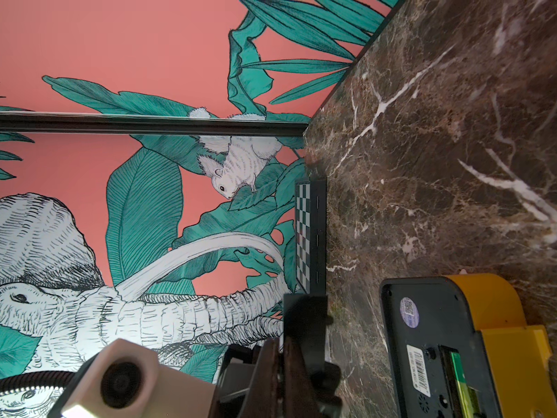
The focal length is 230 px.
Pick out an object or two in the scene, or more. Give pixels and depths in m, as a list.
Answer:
- green strip (460, 376): 0.160 m
- thin black plate (304, 318): 0.090 m

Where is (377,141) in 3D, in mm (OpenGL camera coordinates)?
(128, 82, -307)

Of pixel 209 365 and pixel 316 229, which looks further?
pixel 209 365

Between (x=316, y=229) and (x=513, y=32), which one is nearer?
(x=513, y=32)

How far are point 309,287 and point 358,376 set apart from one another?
0.169m

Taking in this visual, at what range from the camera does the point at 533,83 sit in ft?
0.478

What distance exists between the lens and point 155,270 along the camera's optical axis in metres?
0.626

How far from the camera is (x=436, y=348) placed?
175 millimetres

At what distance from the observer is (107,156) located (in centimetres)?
61.5

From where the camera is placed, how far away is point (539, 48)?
14.3 centimetres

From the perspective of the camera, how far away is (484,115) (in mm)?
175

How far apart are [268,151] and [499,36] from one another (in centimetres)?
55.2

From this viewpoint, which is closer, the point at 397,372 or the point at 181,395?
the point at 181,395

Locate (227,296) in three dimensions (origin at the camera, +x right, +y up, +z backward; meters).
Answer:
(-0.143, -0.232, -0.656)

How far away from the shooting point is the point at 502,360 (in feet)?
0.441

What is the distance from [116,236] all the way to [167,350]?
316mm

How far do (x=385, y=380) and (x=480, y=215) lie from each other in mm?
237

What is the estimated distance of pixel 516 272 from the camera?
0.509 feet
